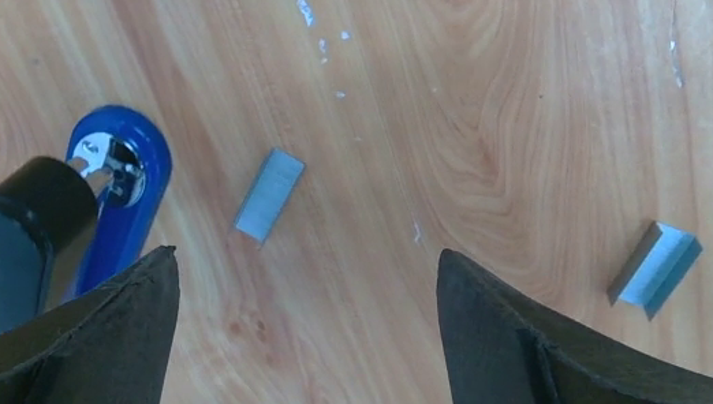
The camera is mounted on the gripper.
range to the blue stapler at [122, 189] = 19.5 centimeters
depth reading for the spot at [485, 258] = 19.8 centimeters
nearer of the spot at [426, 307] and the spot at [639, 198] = the spot at [639, 198]
